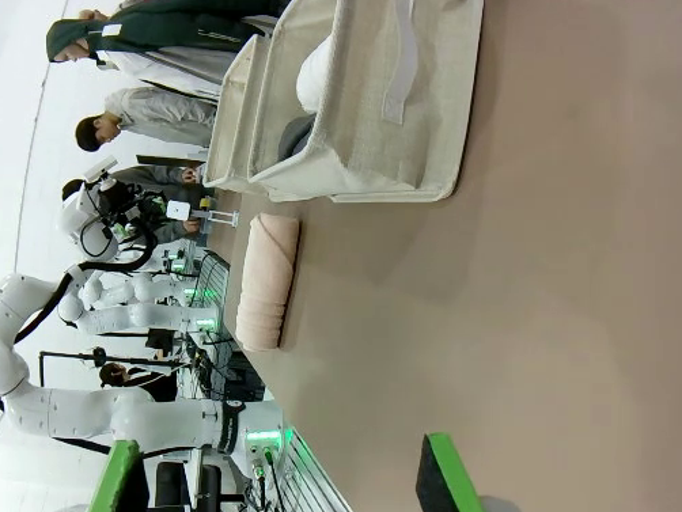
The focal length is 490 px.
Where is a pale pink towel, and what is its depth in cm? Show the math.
Position in the image: (272, 250)
Edge pixels: (256, 350), (276, 216)
Span in pixels = sqrt((276 - 256)**2 + (350 - 216)**2) = 135 px
Actual span ~ 21.1 cm
Depth = focal length * actual span / span in pixels = 490 * 21.1 / 135 = 76.6 cm
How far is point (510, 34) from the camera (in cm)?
31.3
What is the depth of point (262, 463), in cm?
114.0
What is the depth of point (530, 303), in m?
0.293
